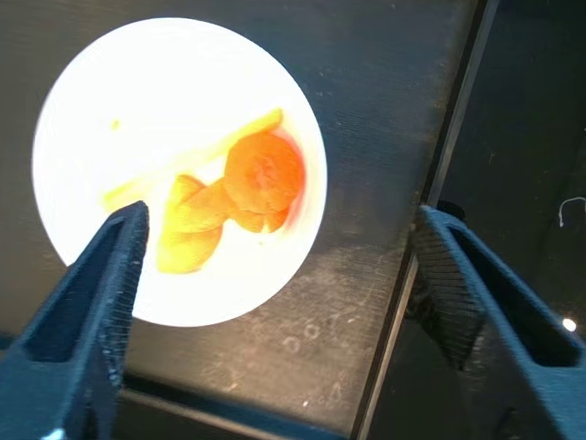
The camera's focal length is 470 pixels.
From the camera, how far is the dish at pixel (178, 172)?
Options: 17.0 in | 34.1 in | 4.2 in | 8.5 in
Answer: 8.5 in
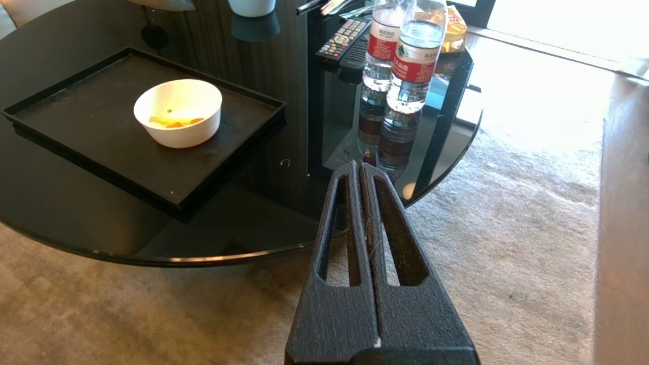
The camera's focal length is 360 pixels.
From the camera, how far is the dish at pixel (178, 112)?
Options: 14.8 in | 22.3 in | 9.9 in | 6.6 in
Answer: 22.3 in
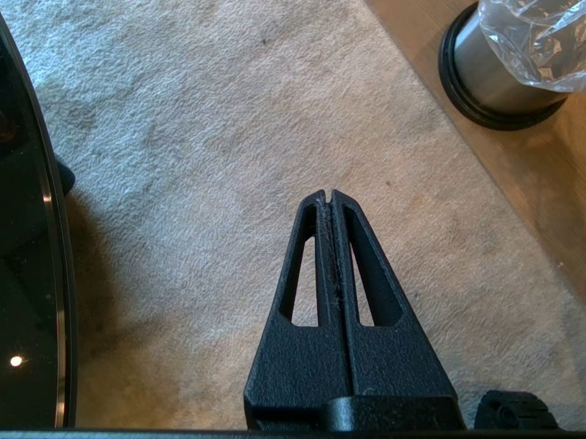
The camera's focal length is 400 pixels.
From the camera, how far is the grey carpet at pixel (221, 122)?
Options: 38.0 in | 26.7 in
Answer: 26.7 in
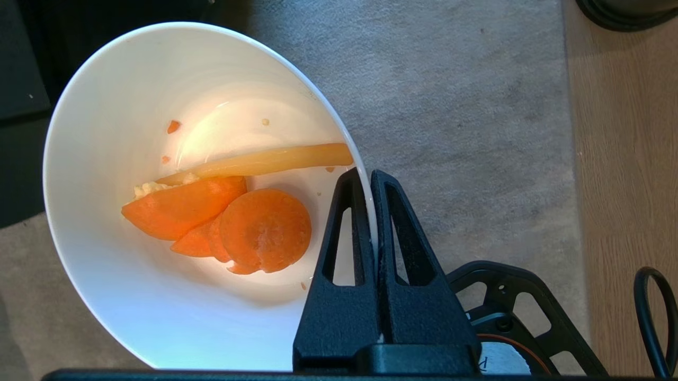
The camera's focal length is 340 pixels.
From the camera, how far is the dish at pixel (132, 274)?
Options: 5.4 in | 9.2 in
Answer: 5.4 in
